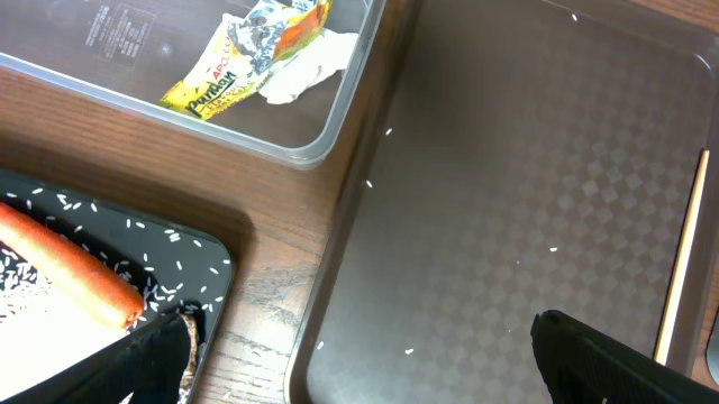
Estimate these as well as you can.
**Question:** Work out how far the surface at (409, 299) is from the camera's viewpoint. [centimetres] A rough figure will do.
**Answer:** 28 centimetres

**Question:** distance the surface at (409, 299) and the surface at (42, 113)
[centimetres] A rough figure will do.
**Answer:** 32 centimetres

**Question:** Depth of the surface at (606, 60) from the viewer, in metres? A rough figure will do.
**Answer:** 0.31 metres

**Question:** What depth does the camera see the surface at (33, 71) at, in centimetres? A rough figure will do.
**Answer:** 19 centimetres

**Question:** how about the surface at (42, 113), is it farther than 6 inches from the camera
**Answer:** yes

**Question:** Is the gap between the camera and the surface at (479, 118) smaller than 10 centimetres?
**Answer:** no

